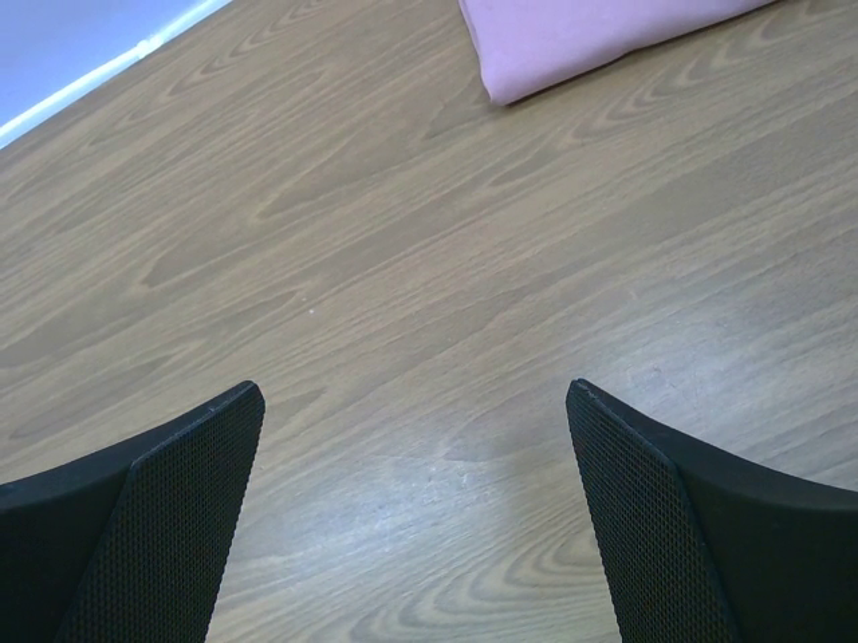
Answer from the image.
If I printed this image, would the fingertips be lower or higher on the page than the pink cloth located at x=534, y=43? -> Lower
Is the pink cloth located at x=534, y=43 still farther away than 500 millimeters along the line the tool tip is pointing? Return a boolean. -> False
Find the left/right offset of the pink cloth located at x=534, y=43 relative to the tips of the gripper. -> Right by 6.9 centimeters
